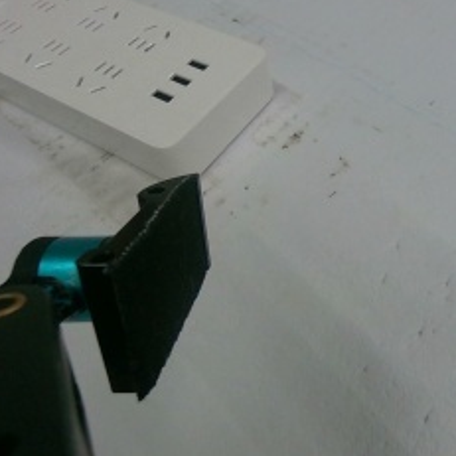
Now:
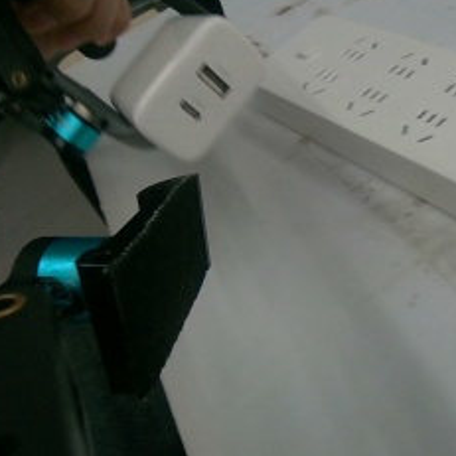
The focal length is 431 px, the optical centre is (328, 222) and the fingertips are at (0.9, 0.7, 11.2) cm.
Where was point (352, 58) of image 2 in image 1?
[41, 9]
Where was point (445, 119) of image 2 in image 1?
[121, 70]
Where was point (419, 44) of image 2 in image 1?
out of view
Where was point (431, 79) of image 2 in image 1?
[117, 33]
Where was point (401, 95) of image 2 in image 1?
[84, 48]
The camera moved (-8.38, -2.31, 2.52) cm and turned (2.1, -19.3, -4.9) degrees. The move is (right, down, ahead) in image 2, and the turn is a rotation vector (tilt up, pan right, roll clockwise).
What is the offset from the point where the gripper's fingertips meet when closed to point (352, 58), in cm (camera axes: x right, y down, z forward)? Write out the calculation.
In image 1: (41, 9)
Lens distortion: small
With the camera's turn undone = (41, 9) rotated by (-2.1, 19.3, 4.9) degrees = (235, 41)
Shift in x = 235 - 352 = -117 px
Pixels from centre = 235 - 328 = -93 px
Depth = (focal length × move right - pixels from centre × move ahead) / shift = (431 × (-8.38) - (-93) × 2.52) / (-117) = (-3611.78 - (-234.36)) / (-117) = -3377.42 / (-117) = 28.9 cm
Right of the camera = (x - centre x) × depth / focal length = (352 - 328) × 28.9 / 431 = 1.6 cm
Down from the camera = (y - centre y) × depth / focal length = (58 - 222) × 28.9 / 431 = -11.0 cm
From the fingertips = (right, down, depth) - fingertips = (1.6, -11.0, 28.9) - (0.9, 0.7, 11.2) = (0.7, -11.7, 17.7) cm
Between the fingers? no
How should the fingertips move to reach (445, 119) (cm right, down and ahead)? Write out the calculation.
In image 1: (121, 70)
Lens distortion: small
With the camera's turn undone = (121, 70) rotated by (-2.1, 19.3, 4.9) degrees = (293, 91)
Shift in x = 293 - 445 = -152 px
Pixels from centre = 293 - 328 = -35 px
Depth = (focal length × move right - pixels from centre × move ahead) / shift = (431 × (-8.38) - (-35) × 2.52) / (-152) = (-3611.78 - (-88.2)) / (-152) = -3523.58 / (-152) = 23.2 cm
Right of the camera = (x - centre x) × depth / focal length = (445 - 328) × 23.2 / 431 = 6.3 cm
Down from the camera = (y - centre y) × depth / focal length = (119 - 222) × 23.2 / 431 = -5.5 cm
From the fingertips = (right, down, depth) - fingertips = (6.3, -5.5, 23.2) - (0.9, 0.7, 11.2) = (5.4, -6.2, 12.0) cm
Between the fingers? no
